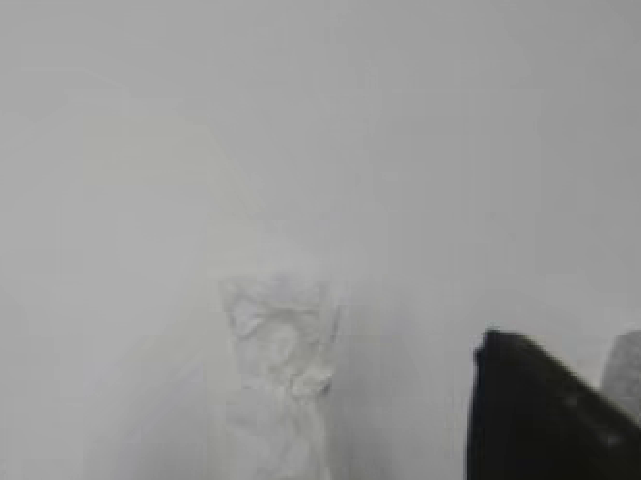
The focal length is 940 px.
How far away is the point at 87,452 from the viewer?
1.163ft

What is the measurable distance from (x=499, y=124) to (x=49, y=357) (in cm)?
20.5

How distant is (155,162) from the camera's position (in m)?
0.38

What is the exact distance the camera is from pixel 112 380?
36.1cm

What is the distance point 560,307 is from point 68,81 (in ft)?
0.71

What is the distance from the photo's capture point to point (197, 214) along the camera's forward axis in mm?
379

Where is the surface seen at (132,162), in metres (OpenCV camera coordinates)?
(-0.077, -0.031, 0.380)

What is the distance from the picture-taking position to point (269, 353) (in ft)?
1.15

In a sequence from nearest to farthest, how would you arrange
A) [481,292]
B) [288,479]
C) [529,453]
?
[529,453], [288,479], [481,292]

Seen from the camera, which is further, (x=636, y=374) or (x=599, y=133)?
(x=599, y=133)

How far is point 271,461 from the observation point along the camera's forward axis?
343mm

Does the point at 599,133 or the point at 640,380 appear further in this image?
the point at 599,133

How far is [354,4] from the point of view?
407 millimetres

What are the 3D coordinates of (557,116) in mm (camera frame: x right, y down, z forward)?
(98, -52, 407)

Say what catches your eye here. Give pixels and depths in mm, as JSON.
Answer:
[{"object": "crumpled tissue", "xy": [280, 421], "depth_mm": 345}]

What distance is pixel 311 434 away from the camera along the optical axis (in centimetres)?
34.6

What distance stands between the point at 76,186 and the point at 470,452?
280 millimetres

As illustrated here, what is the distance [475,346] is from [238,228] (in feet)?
0.34
